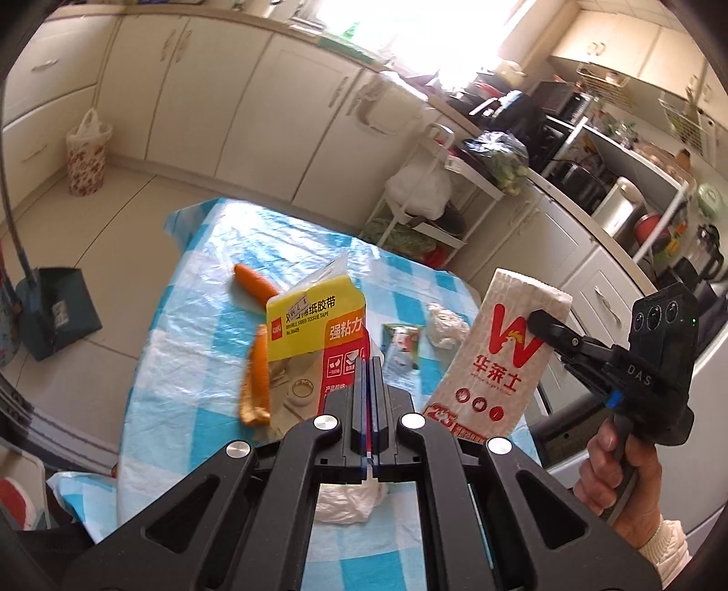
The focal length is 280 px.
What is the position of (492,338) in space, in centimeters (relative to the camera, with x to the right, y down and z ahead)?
(9.2, 3.1, 18.2)

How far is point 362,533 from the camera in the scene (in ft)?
0.53

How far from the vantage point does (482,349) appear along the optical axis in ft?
0.61

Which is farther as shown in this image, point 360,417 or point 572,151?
point 572,151

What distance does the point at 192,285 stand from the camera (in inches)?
9.56

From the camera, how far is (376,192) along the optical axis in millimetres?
1152

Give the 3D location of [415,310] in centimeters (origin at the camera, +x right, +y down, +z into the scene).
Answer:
(8.1, 2.3, 42.0)

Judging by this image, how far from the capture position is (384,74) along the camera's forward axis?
737mm

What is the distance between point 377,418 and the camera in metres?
0.08

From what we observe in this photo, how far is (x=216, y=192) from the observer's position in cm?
105.3

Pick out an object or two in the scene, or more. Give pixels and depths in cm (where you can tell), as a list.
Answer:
- wire rack (479, 179)
- carrot (255, 282): 27.0 cm
- paper bag (496, 355): 17.9 cm
- dustpan (59, 309)
- flowered bin (87, 155)

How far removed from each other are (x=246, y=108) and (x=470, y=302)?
3.322 feet

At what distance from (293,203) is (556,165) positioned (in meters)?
1.25

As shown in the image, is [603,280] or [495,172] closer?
[603,280]

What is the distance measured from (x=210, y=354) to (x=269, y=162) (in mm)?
1020

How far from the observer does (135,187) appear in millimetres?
817

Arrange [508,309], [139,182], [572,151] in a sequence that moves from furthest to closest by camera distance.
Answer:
[572,151] → [139,182] → [508,309]

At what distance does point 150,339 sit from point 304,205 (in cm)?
108.4
